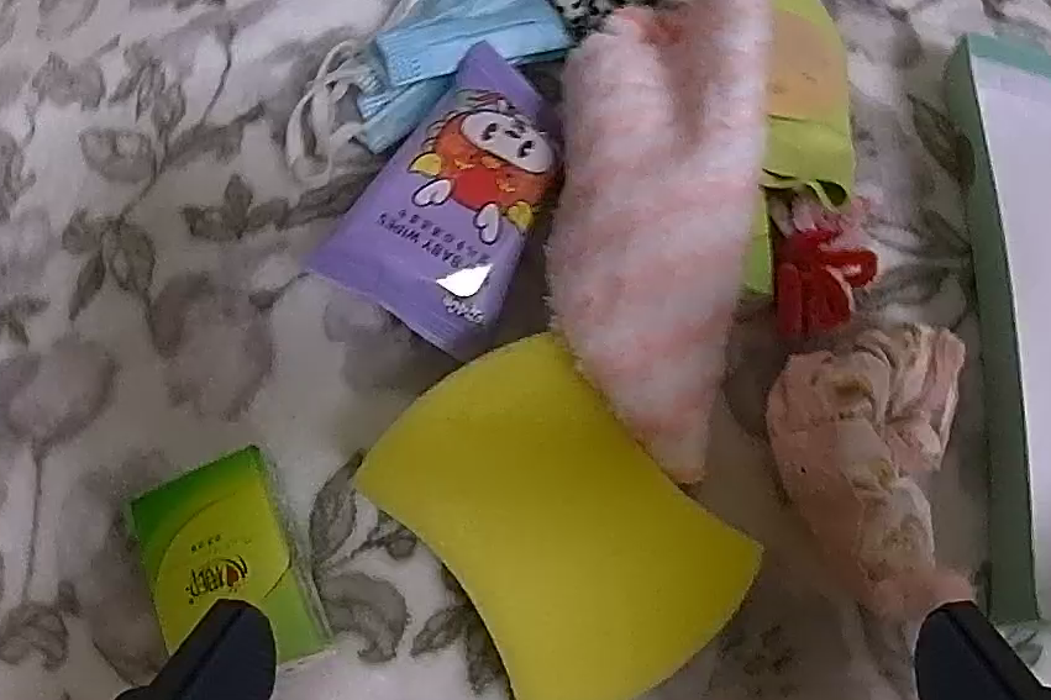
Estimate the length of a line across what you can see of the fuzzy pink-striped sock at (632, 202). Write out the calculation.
Actual span: about 5.7 cm
Opposite edges: (561, 195), (757, 215)
Apparent span = sqrt((757 - 561)^2 + (215 - 195)^2) = 197 px
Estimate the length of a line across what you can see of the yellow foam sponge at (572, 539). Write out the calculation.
Actual span: about 10.1 cm
Opposite edges: (456, 371), (668, 677)
Apparent span = sqrt((668 - 456)^2 + (677 - 371)^2) = 372 px
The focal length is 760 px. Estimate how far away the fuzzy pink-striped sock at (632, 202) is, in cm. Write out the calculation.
Distance = focal length * actual span / apparent span = 760 * 5.7 / 197 = 22.0 cm
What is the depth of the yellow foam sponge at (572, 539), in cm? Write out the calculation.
Distance = focal length * actual span / apparent span = 760 * 10.1 / 372 = 20.6 cm
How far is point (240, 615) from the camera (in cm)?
9.7
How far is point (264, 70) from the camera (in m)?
0.288
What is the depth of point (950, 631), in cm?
9.7
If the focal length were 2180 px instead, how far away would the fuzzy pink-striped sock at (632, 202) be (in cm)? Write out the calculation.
Distance = focal length * actual span / apparent span = 2180 * 5.7 / 197 = 63.1 cm
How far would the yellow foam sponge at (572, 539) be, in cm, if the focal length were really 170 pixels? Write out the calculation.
Distance = focal length * actual span / apparent span = 170 * 10.1 / 372 = 4.6 cm
